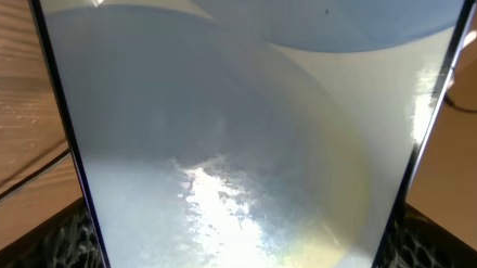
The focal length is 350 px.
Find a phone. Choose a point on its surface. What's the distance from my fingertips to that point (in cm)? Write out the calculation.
Where the fingertips would meet: at (244, 216), depth: about 9.5 cm
Phone: at (253, 26), depth: about 6.3 cm
Ahead = object depth - fingertip depth = 6.3 - 9.5 = -3.2 cm
Right of the fingertips: about 0.2 cm
Down from the fingertips: about -4.5 cm
Straight-line distance = sqrt(ahead^2 + right^2 + down^2) = sqrt((-3.2)^2 + 0.2^2 + (-4.5)^2) = 5.5 cm
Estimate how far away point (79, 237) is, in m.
0.080
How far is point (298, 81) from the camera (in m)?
0.068
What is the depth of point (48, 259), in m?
0.068
